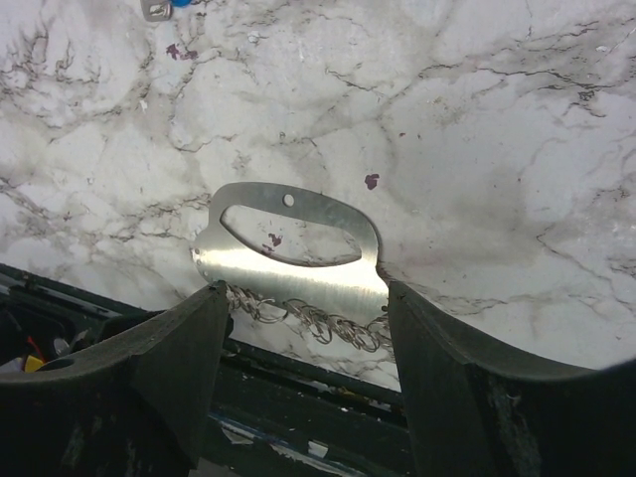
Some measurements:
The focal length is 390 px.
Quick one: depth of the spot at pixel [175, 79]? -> Estimated at 25.1 cm.
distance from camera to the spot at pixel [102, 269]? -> Maybe 35.5 cm.
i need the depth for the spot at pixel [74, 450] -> That's 6.0 cm.
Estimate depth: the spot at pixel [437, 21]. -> Roughly 17.9 cm.
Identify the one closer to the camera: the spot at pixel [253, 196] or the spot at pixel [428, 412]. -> It's the spot at pixel [428, 412].
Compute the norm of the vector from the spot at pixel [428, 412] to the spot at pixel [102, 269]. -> About 34.7 cm apart.
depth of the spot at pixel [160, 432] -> Maybe 8.8 cm.
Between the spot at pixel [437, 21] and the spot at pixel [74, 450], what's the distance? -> roughly 20.2 cm
